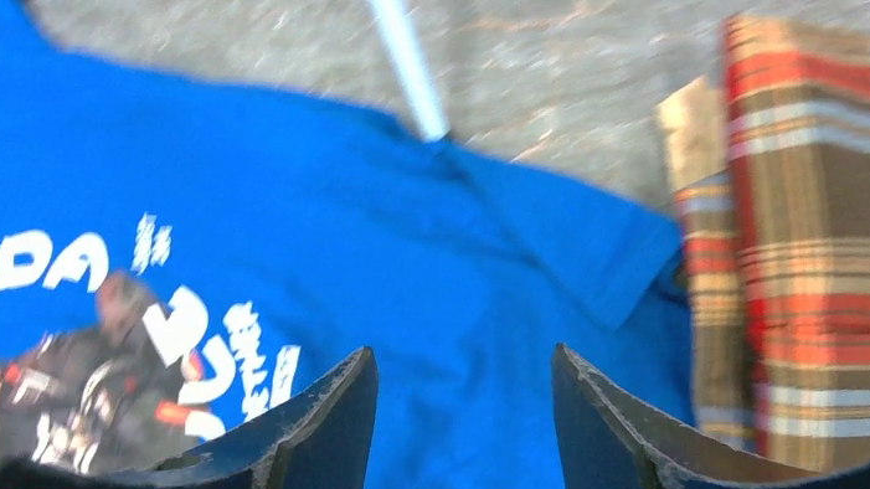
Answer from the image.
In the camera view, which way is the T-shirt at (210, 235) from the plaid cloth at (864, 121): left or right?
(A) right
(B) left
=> B
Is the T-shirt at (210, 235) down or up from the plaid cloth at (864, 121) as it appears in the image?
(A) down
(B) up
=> A
